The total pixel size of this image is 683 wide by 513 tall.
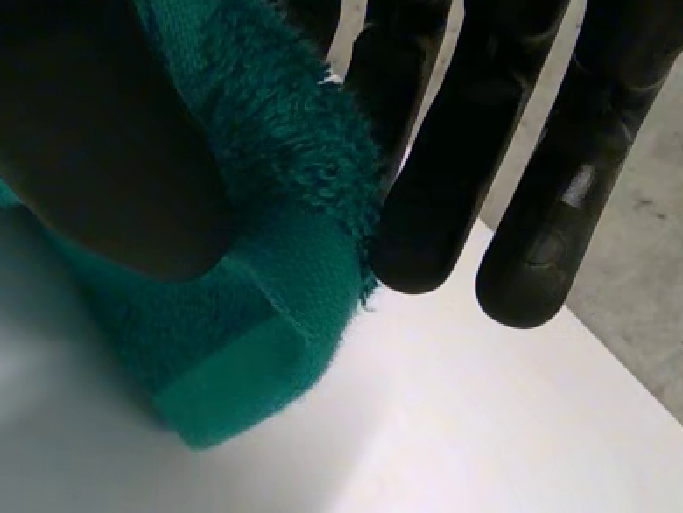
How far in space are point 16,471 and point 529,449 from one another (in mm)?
280

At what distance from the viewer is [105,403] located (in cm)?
18.7

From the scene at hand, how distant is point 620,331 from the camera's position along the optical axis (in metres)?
0.624

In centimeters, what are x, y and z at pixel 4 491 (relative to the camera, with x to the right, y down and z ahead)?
(-7.8, 5.4, 15.1)

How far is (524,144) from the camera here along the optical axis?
2.025ft

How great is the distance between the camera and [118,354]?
0.655ft

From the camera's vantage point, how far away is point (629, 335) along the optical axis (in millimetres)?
622

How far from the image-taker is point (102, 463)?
0.174 m

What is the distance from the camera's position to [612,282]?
61.8 centimetres

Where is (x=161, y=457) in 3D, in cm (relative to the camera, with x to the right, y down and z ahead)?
(-5.1, 5.7, 19.0)

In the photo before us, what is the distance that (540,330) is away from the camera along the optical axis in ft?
1.725

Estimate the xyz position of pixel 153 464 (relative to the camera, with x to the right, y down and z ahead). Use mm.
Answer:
(-52, 58, 186)

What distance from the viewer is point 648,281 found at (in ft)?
1.990
